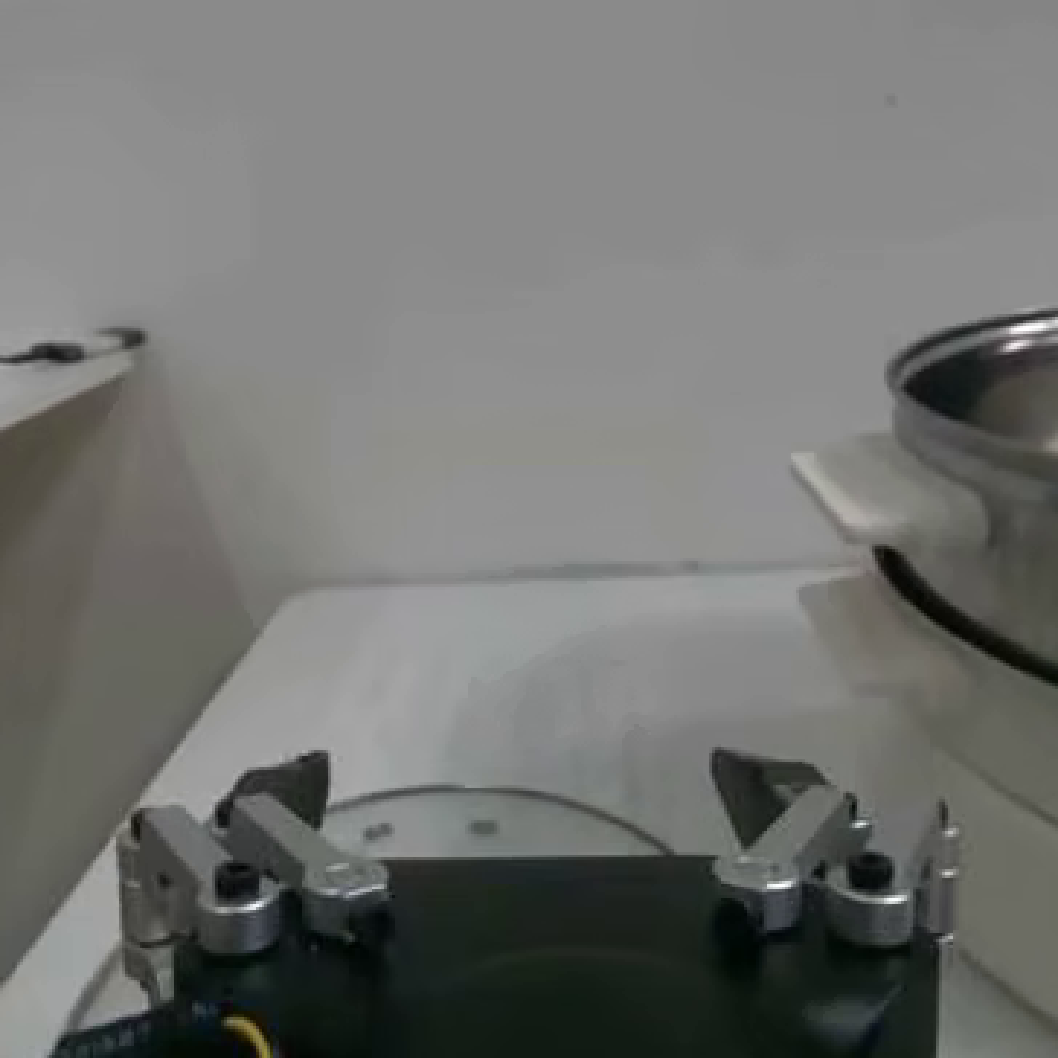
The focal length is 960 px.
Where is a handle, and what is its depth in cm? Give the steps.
Position in the image: (887, 504)
Edge pixels: (806, 491), (966, 491)
Apparent size = 966 - 806 = 160 px
Actual size ≈ 5.3 cm
Distance from the camera = focal length × actual size / apparent size = 960 × 5.3 / 160 = 31.8 cm
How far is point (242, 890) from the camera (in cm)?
15.8
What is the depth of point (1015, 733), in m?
0.312
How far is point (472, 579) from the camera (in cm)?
77.2
